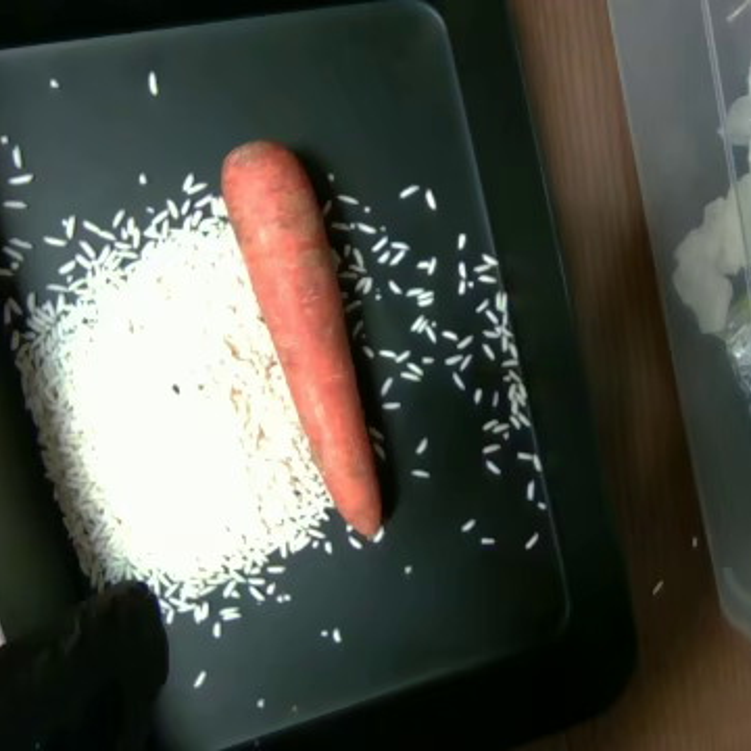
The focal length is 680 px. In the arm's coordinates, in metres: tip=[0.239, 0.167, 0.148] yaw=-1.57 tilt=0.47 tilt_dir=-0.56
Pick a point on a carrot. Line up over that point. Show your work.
Carrot: at (268, 188)
Where the gripper would land: (359, 450)
Gap right in the image ≈ -0.030 m
Gap up in the image ≈ 0.085 m
Image right, in the arm's axes = (cos(yaw), sin(yaw)) = (cos(-1.57), sin(-1.57)) = (0.001, -1.000)
Image up, in the arm's axes = (-sin(yaw), cos(yaw)) = (1.000, 0.001)
Move = gap right * image right + gap up * image up = -0.030 * (0.001, -1.000) + 0.085 * (1.000, 0.001) = (0.085, 0.030) m
Goal = tip + move = (0.239, 0.167) + (0.085, 0.030) = (0.324, 0.197) m
Distance to move = sqrt(0.085^2 + 0.030^2) = 0.090 m
Lined up before moving (within 0.02 m)? 0.090 >= 0.02, so no
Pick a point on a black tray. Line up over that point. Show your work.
Black tray: at (480, 656)
Where the gripper would land: (359, 450)
Gap right in the image ≈ 0.049 m
Gap up in the image ≈ -0.087 m
Image right, in the arm's axes = (cos(yaw), sin(yaw)) = (cos(-1.57), sin(-1.57)) = (0.001, -1.000)
Image up, in the arm's axes = (-sin(yaw), cos(yaw)) = (1.000, 0.001)
Move = gap right * image right + gap up * image up = 0.049 * (0.001, -1.000) + (-0.087) * (1.000, 0.001) = (-0.087, -0.049) m
Goal = tip + move = (0.239, 0.167) + (-0.087, -0.049) = (0.152, 0.118) m
Distance to move = sqrt((-0.087)^2 + (-0.049)^2) = 0.100 m
Lined up before moving (within 0.02 m)? 0.100 >= 0.02, so no
